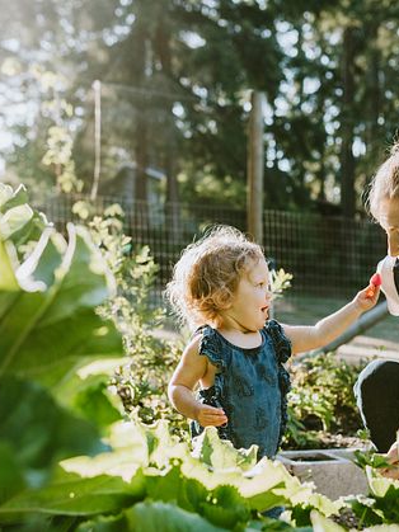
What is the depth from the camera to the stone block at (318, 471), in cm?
296.5
